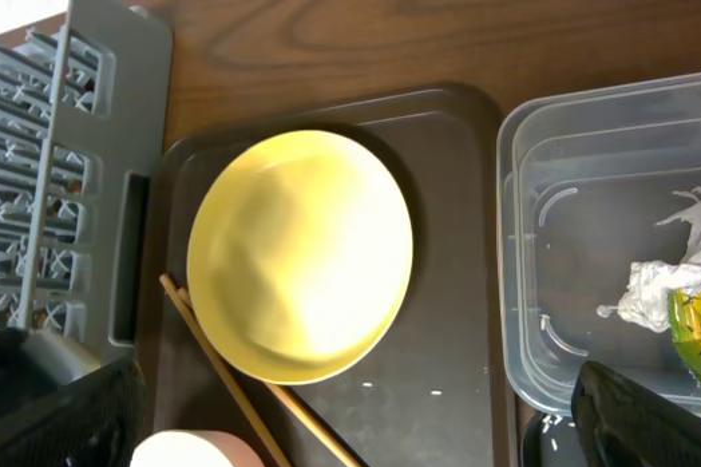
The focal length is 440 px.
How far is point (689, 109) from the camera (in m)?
0.183
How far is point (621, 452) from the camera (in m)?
0.081
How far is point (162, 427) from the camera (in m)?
0.356
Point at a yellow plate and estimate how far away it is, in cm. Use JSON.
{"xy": [301, 246], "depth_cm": 33.4}
